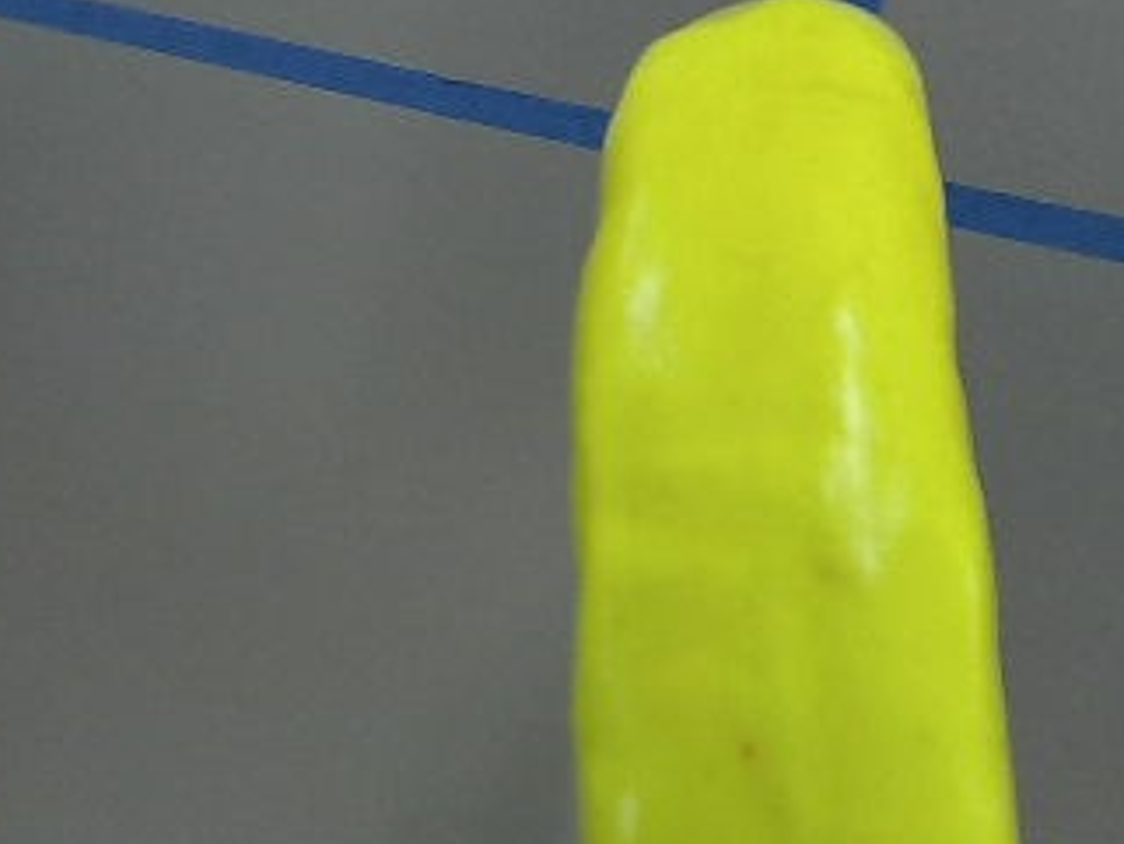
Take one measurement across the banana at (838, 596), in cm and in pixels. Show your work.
Real size ≈ 3.5 cm
Endpoints: (579, 611), (992, 588)
Size in pixels = √((992 − 579)² + (611 − 588)²) = 414 px
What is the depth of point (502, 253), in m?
0.388
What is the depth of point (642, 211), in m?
0.148
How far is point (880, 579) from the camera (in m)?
0.128
